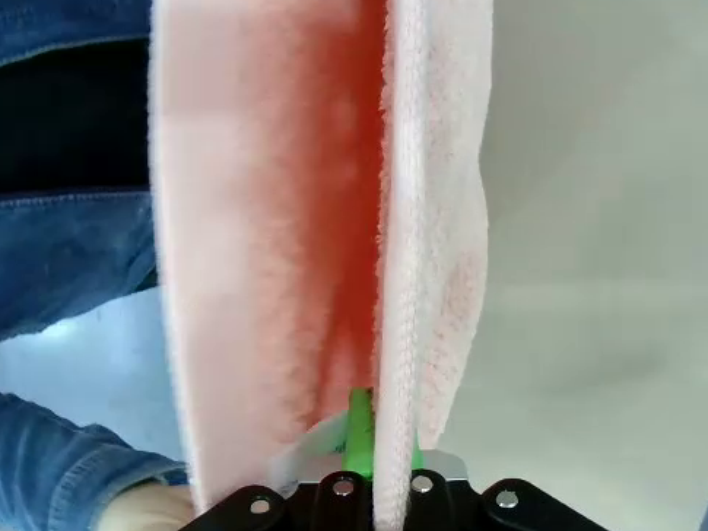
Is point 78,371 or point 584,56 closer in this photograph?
point 584,56

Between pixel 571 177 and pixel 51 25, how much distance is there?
48.3 centimetres

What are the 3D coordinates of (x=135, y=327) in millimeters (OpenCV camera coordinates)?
(-871, 241, 1973)

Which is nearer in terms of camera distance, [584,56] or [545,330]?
[584,56]

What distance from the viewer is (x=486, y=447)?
20.82 inches

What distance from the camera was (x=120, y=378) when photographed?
6.867ft

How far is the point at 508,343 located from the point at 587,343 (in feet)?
0.254

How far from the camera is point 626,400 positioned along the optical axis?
46.0cm

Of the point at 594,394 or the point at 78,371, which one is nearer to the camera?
the point at 594,394

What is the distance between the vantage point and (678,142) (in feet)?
1.299

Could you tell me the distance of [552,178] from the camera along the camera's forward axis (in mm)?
449

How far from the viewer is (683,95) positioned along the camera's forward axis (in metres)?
0.385

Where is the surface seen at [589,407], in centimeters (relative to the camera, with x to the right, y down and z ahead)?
(23.2, 14.1, 47.7)

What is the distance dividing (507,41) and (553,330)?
274 mm

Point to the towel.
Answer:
[359,197]

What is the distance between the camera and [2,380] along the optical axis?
2601 mm

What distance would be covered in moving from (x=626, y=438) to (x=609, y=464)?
3.6 cm

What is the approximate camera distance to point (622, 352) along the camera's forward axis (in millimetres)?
454
